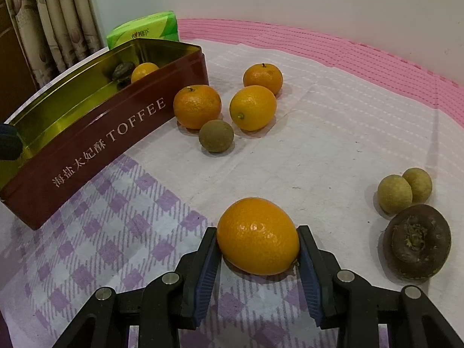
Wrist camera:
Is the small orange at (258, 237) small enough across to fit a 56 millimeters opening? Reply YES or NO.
YES
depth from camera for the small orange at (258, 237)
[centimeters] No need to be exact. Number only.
10
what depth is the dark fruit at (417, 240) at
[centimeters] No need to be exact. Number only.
10
